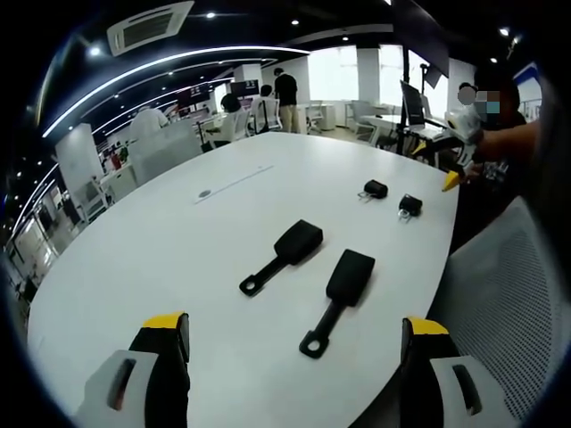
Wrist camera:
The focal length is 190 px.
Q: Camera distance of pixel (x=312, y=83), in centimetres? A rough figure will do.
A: Approx. 390 cm
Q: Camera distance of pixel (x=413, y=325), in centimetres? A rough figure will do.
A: Approx. 8 cm
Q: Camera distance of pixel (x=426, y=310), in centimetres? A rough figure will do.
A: Approx. 20 cm
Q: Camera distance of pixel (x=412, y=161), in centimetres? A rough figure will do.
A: Approx. 60 cm
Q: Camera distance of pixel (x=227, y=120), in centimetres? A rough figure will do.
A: Approx. 199 cm
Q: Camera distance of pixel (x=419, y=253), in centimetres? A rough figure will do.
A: Approx. 28 cm
